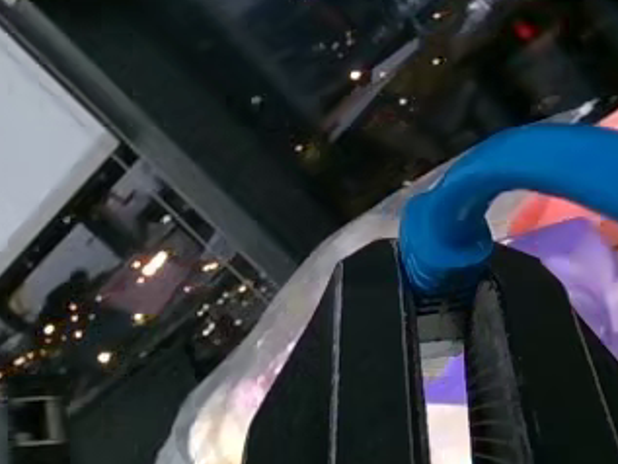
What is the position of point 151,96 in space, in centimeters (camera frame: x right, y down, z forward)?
(-18.4, -16.0, 92.2)

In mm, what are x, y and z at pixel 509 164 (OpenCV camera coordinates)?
(17, -6, 63)

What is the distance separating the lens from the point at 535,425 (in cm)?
6.3

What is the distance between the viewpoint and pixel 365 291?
80 millimetres

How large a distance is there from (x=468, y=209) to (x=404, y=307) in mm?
12

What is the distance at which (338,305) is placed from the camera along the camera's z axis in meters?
0.078

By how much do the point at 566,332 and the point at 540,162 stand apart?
21mm

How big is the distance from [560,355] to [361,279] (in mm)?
22

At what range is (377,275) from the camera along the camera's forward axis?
0.083 metres

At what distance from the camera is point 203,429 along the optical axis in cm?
74.6

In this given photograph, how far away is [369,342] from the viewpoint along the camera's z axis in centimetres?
7.3

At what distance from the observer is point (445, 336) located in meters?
0.086

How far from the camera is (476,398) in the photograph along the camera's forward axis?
0.077 metres

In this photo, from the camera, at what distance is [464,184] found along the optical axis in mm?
70

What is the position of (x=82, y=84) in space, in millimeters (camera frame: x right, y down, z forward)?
(-261, -171, 915)
